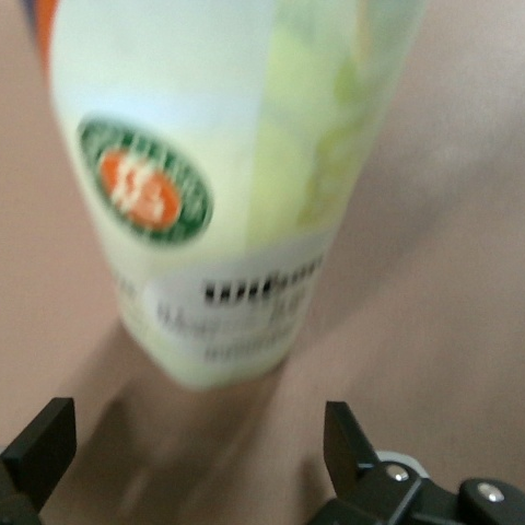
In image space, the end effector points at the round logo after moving up.
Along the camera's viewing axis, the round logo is 79 mm out.
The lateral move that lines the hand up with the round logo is 4 mm left.
